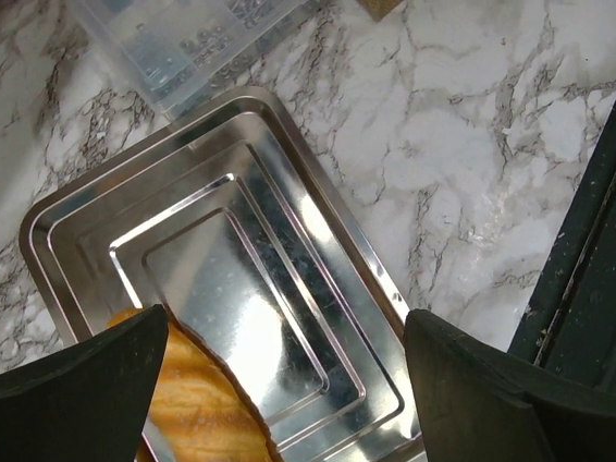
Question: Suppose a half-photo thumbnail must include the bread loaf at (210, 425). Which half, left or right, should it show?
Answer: left

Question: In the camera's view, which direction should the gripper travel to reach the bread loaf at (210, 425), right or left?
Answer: left

